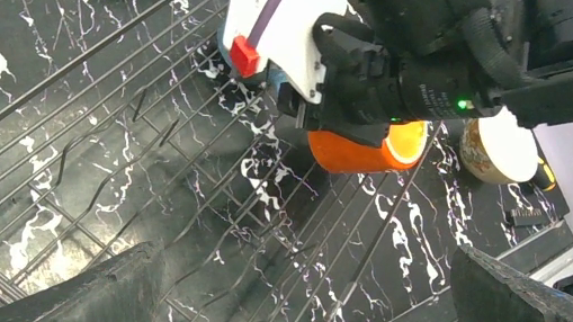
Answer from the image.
The dish rack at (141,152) lies to the gripper's left.
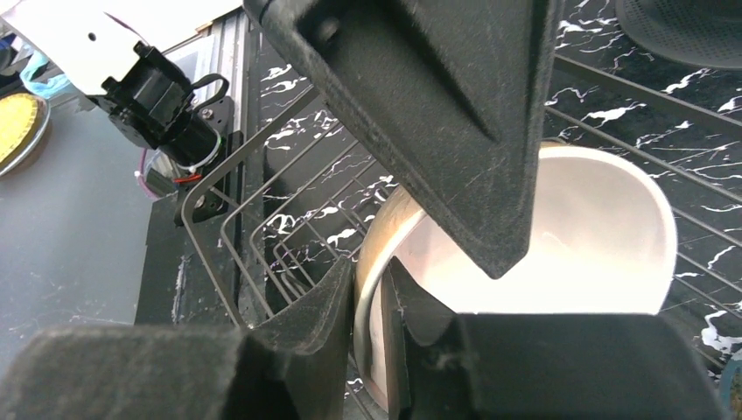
The bowl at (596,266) lies to the gripper's right.
